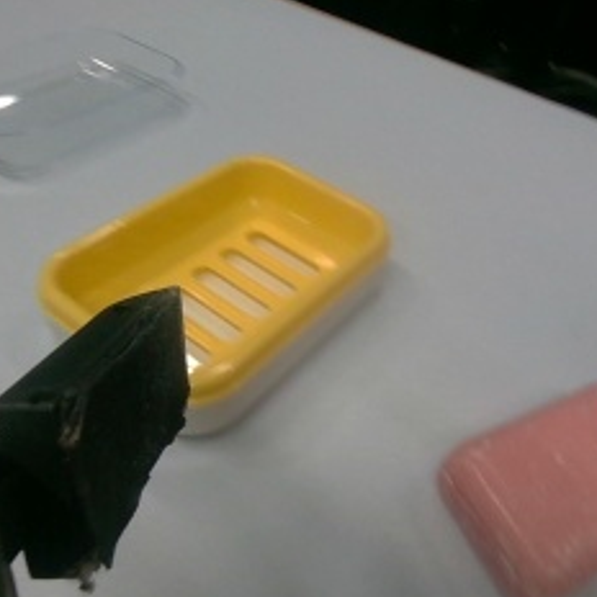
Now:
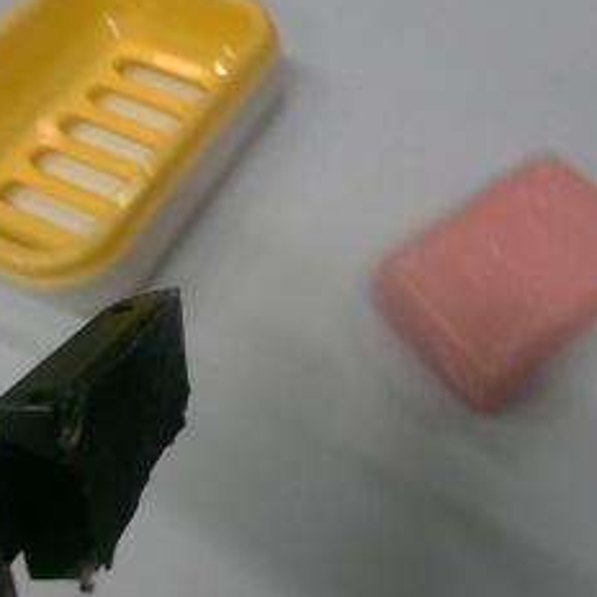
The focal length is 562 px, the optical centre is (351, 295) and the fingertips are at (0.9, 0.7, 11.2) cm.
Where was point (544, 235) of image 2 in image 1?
out of view
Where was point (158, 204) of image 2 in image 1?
[264, 357]
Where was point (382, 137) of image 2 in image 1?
[459, 340]
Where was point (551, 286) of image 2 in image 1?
out of view
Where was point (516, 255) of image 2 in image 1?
[577, 467]
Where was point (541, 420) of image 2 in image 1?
out of view
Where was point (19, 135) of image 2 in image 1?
[160, 273]
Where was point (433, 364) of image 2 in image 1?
[489, 555]
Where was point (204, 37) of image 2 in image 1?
[328, 231]
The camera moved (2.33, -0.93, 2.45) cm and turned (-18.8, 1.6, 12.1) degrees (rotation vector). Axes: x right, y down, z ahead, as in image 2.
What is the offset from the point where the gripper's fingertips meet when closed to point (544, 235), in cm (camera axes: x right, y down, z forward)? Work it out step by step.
In image 1: out of view, so can't triangulate
Depth by eye ≈ 16.7 cm
Right of the camera = (x - centre x) * depth / focal length = (544 - 351) * 16.7 / 562 = 5.7 cm
Down from the camera = (y - centre y) * depth / focal length = (235 - 295) * 16.7 / 562 = -1.8 cm
From the fingertips = (right, down, depth) - fingertips = (5.7, -1.8, 16.7) - (0.9, 0.7, 11.2) = (4.8, -2.5, 5.5) cm
Would the fingertips close on that exact spot? no
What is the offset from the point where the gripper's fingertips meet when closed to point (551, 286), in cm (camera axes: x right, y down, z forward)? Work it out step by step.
In image 1: out of view, so can't triangulate
Depth by eye ≈ 15.9 cm
Right of the camera = (x - centre x) * depth / focal length = (551 - 351) * 15.9 / 562 = 5.7 cm
Down from the camera = (y - centre y) * depth / focal length = (286 - 295) * 15.9 / 562 = -0.3 cm
From the fingertips = (right, down, depth) - fingertips = (5.7, -0.3, 15.9) - (0.9, 0.7, 11.2) = (4.8, -1.0, 4.7) cm
Would the fingertips close on that exact spot? no
